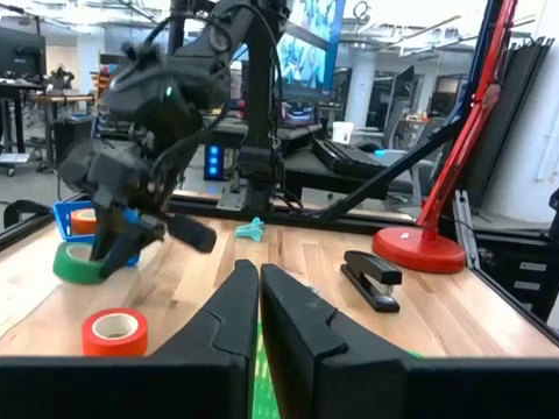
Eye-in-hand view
### In this photo, which edge of the stapler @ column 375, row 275 faces toward the green tape roll @ column 75, row 269: right or left?
left

### If the stapler and the orange tape roll @ column 117, row 327 swapped places, which one would move leftward in the picture, the orange tape roll @ column 117, row 327 or the stapler?
the stapler

### After a pan to centre the blue basket @ column 83, row 238 that goes twice as far as needed, on which side of centre does the blue basket @ column 83, row 238 end up, left or right?
right

